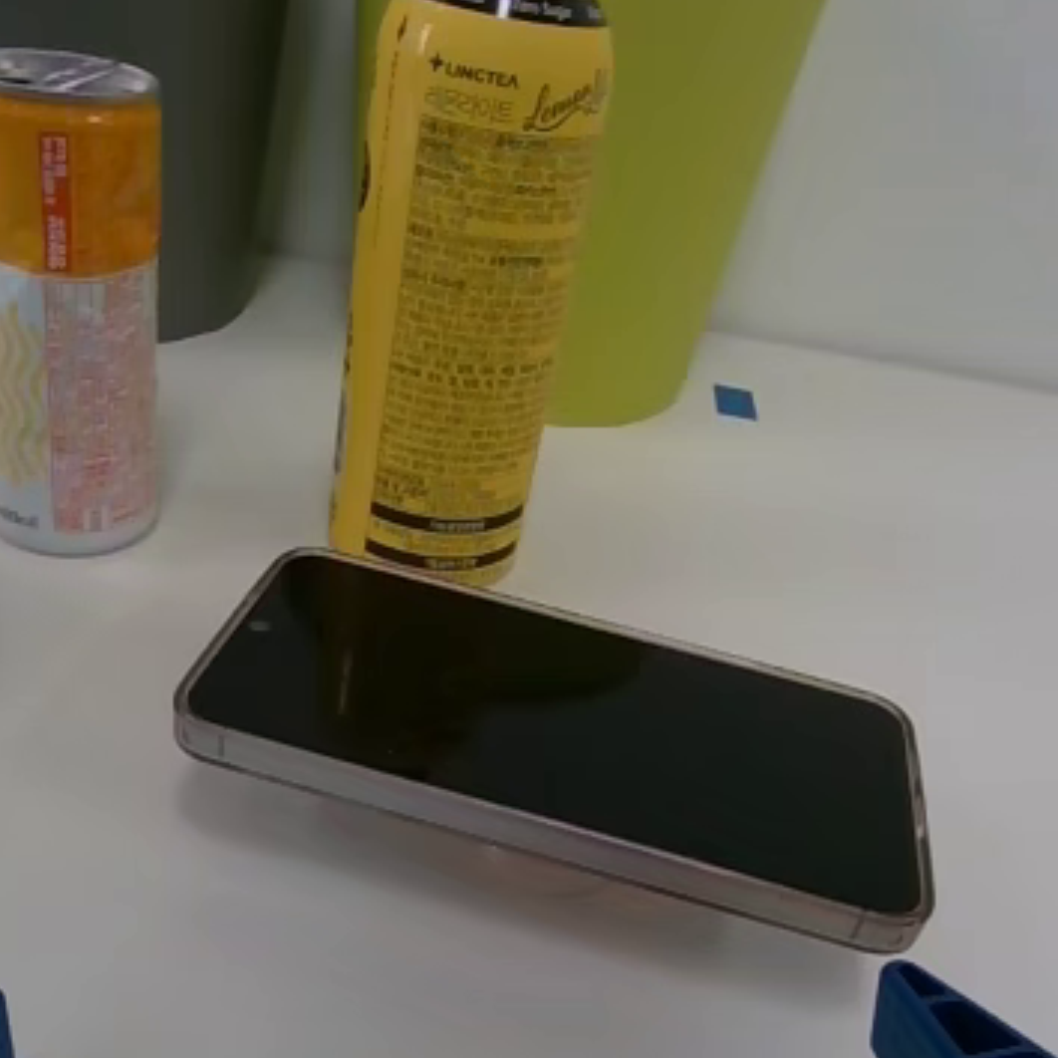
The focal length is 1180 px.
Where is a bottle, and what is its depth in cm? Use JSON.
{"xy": [491, 91], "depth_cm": 28.4}
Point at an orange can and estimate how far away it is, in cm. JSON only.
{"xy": [58, 183], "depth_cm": 29.4}
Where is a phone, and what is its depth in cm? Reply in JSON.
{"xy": [748, 790], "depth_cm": 25.4}
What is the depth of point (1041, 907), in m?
0.295
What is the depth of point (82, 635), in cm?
32.8
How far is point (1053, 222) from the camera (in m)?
0.595
